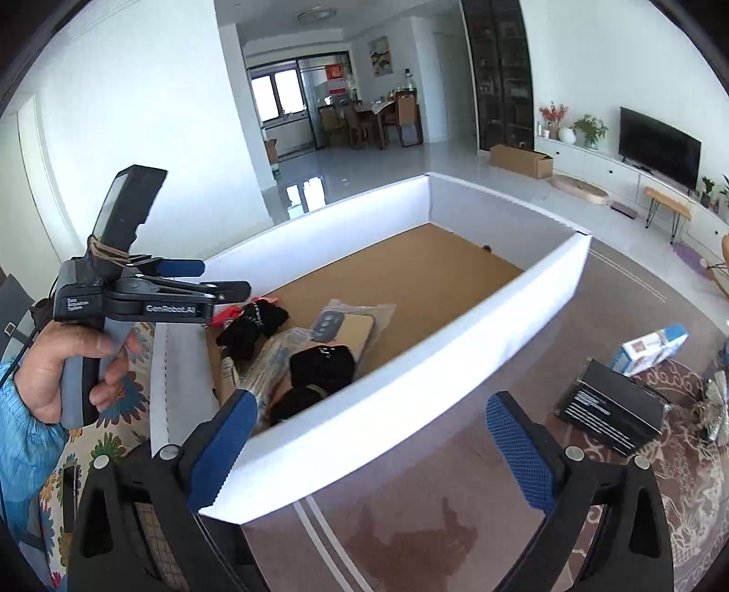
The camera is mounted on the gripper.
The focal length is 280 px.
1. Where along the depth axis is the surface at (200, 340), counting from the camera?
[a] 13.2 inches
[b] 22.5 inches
a
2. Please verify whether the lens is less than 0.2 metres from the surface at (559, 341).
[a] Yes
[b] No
b
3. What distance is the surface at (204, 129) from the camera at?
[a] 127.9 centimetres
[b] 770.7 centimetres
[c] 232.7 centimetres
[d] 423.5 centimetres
a
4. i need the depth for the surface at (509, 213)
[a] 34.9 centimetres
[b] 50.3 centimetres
a
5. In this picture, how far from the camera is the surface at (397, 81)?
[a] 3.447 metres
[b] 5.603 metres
a
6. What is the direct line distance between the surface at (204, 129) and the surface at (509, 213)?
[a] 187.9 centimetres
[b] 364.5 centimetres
a
